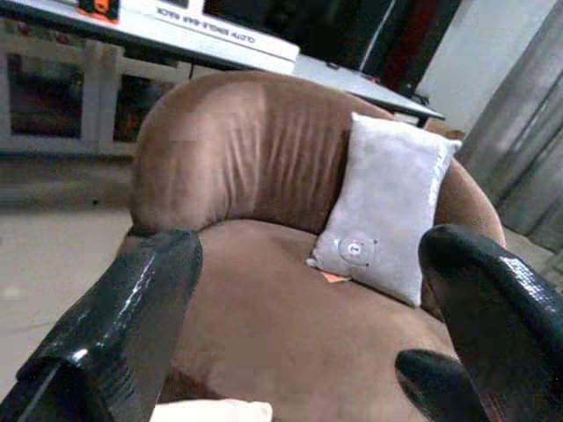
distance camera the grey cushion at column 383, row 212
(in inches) 32.0 in
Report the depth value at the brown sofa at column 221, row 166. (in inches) 32.6 in
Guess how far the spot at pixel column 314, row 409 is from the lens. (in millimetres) 572 mm
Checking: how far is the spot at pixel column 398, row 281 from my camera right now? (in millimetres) 820 mm
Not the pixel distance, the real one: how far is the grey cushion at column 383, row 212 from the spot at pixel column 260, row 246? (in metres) 0.296 m
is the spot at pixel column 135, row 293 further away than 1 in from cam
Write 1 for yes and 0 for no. 1
